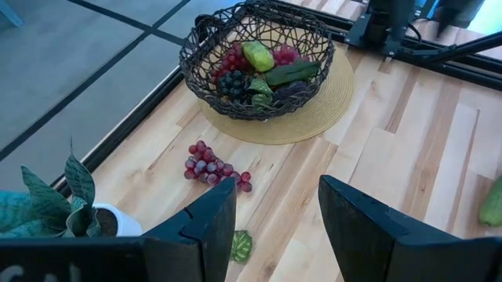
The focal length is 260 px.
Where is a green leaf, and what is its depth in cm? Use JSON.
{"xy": [243, 240], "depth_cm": 41.2}
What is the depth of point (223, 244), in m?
0.080
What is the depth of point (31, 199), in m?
0.291
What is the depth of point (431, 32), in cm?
64.4
